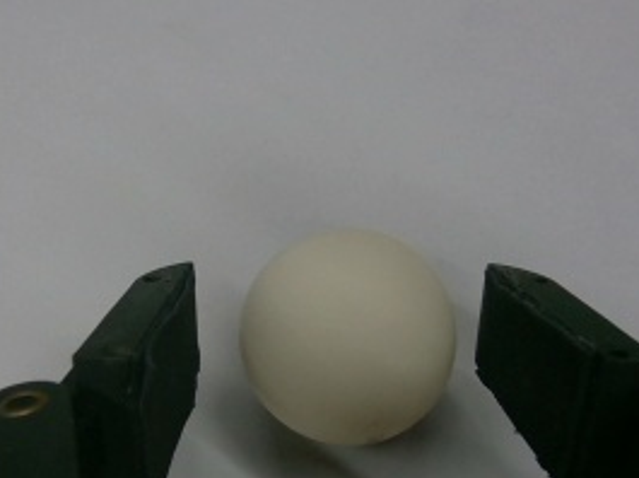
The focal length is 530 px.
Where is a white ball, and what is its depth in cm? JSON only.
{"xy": [348, 329], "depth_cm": 8.4}
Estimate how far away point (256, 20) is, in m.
0.17
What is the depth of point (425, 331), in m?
0.09
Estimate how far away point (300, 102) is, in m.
0.15
